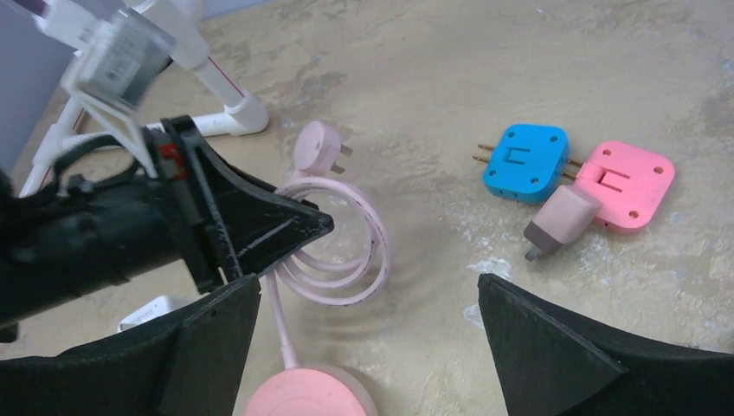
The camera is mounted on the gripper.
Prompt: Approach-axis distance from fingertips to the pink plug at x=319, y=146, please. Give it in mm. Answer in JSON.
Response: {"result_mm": 121}

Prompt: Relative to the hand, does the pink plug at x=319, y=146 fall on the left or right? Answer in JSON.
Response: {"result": "left"}

